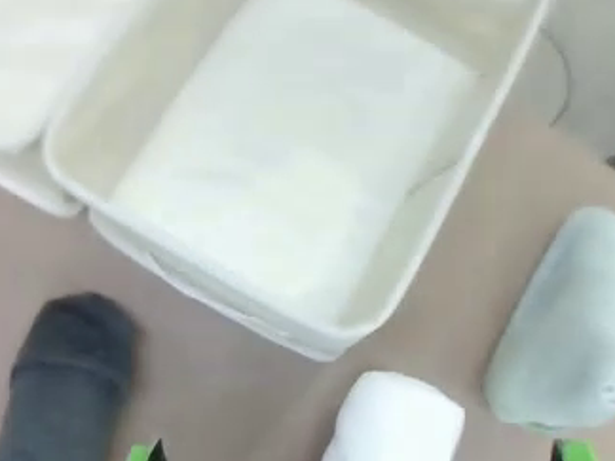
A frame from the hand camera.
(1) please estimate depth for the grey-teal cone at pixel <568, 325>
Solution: about 17.2 in
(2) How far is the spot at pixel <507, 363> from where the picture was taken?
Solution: about 19.0 in
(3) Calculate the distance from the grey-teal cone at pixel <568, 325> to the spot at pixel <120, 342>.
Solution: about 11.8 in
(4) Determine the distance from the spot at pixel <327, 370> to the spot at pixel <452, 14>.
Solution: about 11.2 in
